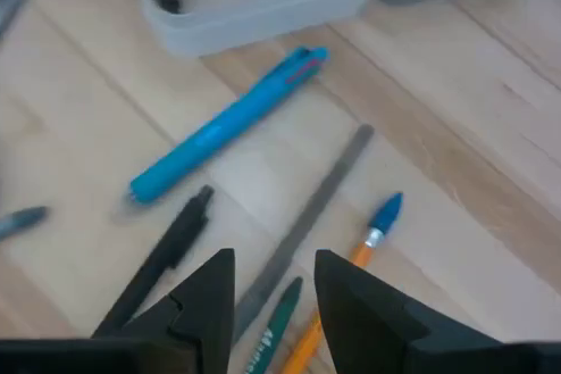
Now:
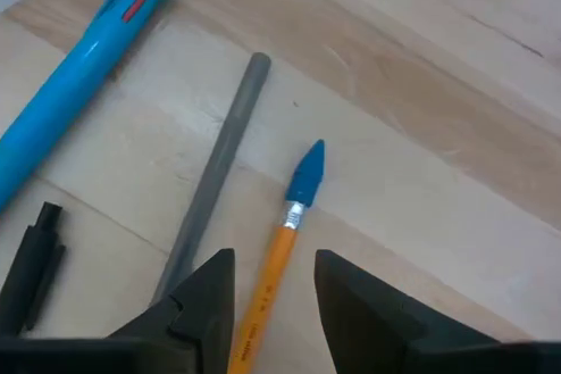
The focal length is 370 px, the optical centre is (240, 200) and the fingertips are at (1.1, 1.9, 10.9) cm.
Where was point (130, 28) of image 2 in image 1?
[283, 89]
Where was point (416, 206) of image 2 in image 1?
[462, 258]
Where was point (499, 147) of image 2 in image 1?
[532, 233]
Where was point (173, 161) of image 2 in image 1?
[293, 181]
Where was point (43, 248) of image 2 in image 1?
[195, 215]
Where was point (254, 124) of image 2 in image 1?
[354, 170]
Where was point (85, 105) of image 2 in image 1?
[241, 131]
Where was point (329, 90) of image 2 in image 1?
[411, 161]
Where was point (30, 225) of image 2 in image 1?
[193, 196]
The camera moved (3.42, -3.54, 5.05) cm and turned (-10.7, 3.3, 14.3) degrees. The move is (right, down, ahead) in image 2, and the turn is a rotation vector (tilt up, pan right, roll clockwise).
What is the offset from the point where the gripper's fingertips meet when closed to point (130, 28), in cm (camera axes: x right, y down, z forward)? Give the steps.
Same point in image 1: (283, 89)
Lens distortion: small
Without the rotation = (283, 89) rotated by (10.7, -3.3, -14.3) degrees = (224, 4)
Parallax in x = 224 - 130 = 94 px
Pixels from centre = 224 - 240 = -16 px
Depth = (focal length · move right - pixels from centre · move ahead) / parallax = (370 · 3.42 - (-16) · 5.05) / 94 = (1265.4 - (-80.8)) / 94 = 1346.2 / 94 = 14.3 cm
Right of the camera = (x - centre x) · depth / focal length = (130 - 240) · 14.3 / 370 = -4.3 cm
Down from the camera = (y - centre y) · depth / focal length = (28 - 200) · 14.3 / 370 = -6.6 cm
Offset = (right, down, depth) - fingertips = (-4.3, -6.6, 14.3) - (1.1, 1.9, 10.9) = (-5.4, -8.5, 3.4) cm
Between the fingers? no
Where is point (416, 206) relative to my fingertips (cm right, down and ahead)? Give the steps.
Same point in image 1: (462, 258)
Lens distortion: small
Without the rotation = (462, 258) rotated by (10.7, -3.3, -14.3) degrees = (433, 136)
Parallax in y = 136 - 206 = -70 px
Pixels from centre = 136 - 200 = -64 px
Depth = (focal length · move down - pixels from centre · move ahead) / parallax = (370 · (-3.54) - (-64) · 5.05) / (-70) = (-1309.8 - (-323.2)) / (-70) = -986.6 / (-70) = 14.1 cm
Right of the camera = (x - centre x) · depth / focal length = (416 - 240) · 14.1 / 370 = 6.7 cm
Down from the camera = (y - centre y) · depth / focal length = (206 - 200) · 14.1 / 370 = 0.2 cm
Offset = (right, down, depth) - fingertips = (6.7, 0.2, 14.1) - (1.1, 1.9, 10.9) = (5.6, -1.7, 3.2) cm
Between the fingers? no
